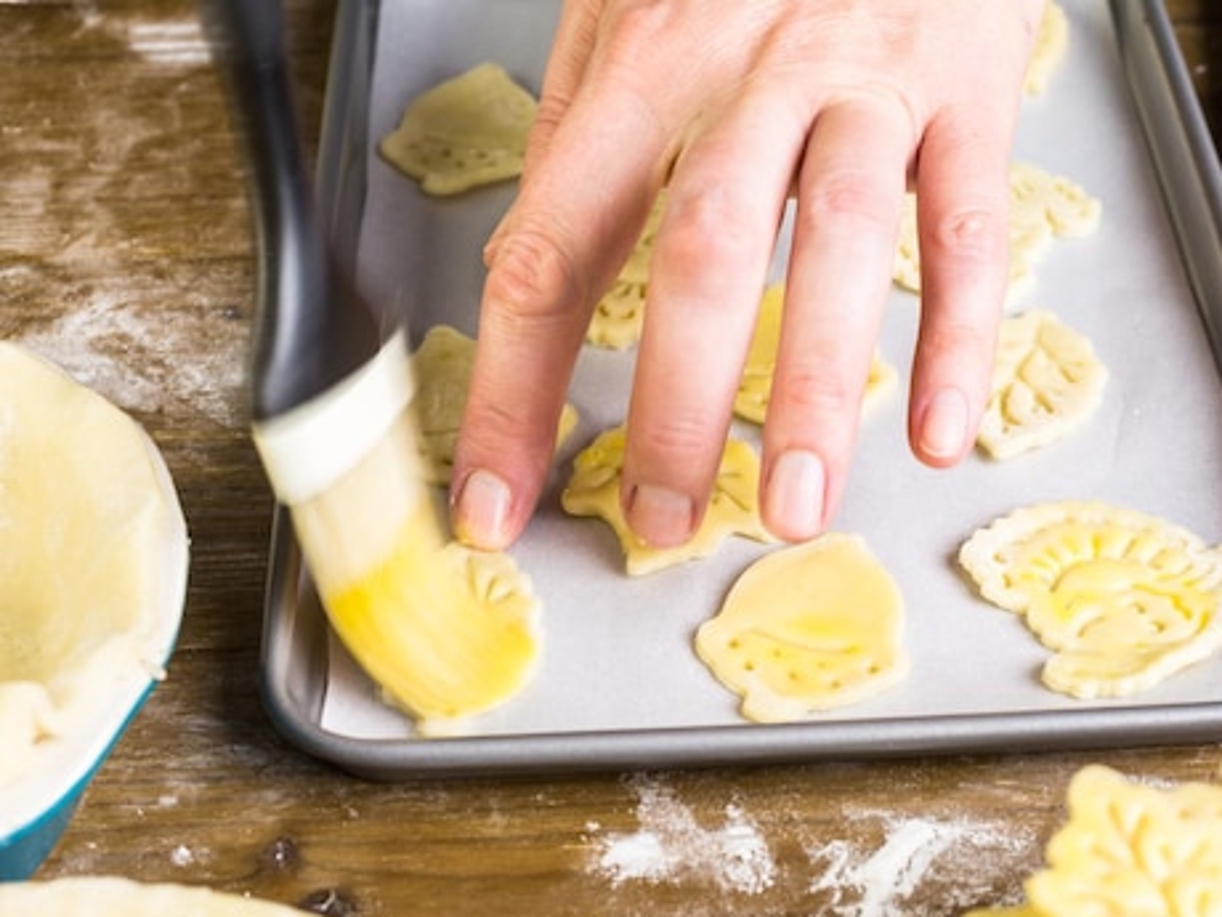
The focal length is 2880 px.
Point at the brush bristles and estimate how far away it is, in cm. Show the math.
Location: (415, 591)
Opposite edges: (344, 477), (495, 705)
Apparent size = √((495 − 344)² + (705 − 477)²) = 273 px
Actual size ≈ 5.3 cm
Distance = focal length × actual size ÷ apparent size = 2880 × 5.3 ÷ 273 = 55.9 cm
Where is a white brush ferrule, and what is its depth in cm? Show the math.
Location: (336, 426)
Opposite edges: (272, 485), (407, 362)
Apparent size = √((407 − 272)² + (485 − 362)²) = 183 px
Actual size ≈ 3.3 cm
Distance = focal length × actual size ÷ apparent size = 2880 × 3.3 ÷ 183 = 51.9 cm
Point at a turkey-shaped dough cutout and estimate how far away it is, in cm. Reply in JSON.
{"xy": [1111, 594], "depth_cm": 59.5}
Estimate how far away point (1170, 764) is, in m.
0.562
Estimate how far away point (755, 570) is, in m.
0.598
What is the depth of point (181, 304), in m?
0.656
